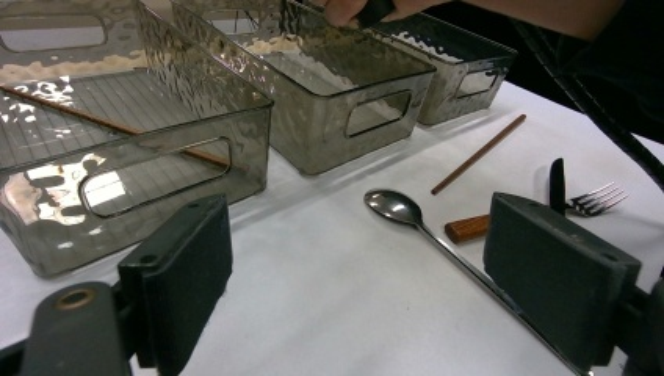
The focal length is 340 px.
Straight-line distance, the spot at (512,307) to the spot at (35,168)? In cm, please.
27 cm
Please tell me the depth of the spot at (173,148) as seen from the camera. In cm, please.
19 cm
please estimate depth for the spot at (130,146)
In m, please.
0.17 m
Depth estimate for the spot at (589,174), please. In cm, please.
37 cm
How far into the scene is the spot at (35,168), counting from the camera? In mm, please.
151 mm
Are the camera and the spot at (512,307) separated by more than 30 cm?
no
